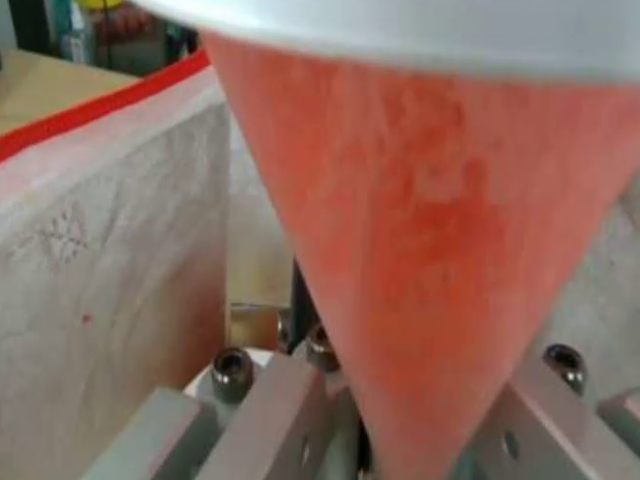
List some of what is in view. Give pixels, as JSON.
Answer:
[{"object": "cup", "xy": [437, 217]}]

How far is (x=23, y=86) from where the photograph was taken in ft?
2.079

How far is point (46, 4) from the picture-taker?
0.850m

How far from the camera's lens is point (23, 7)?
2.552 ft

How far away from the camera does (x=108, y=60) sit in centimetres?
90.2
